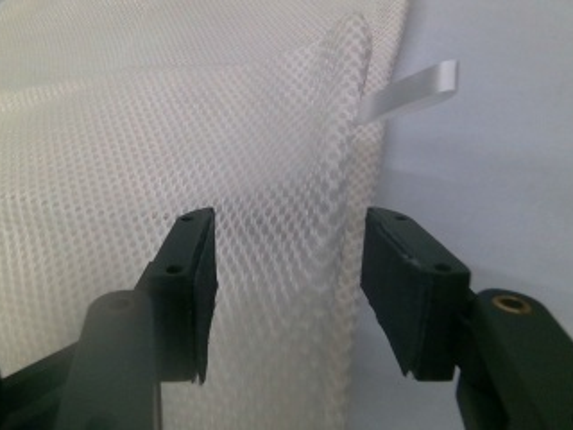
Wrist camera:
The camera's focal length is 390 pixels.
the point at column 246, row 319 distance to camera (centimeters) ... 12
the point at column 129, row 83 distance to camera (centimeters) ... 24
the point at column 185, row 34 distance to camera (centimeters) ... 28
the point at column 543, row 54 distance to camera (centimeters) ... 22
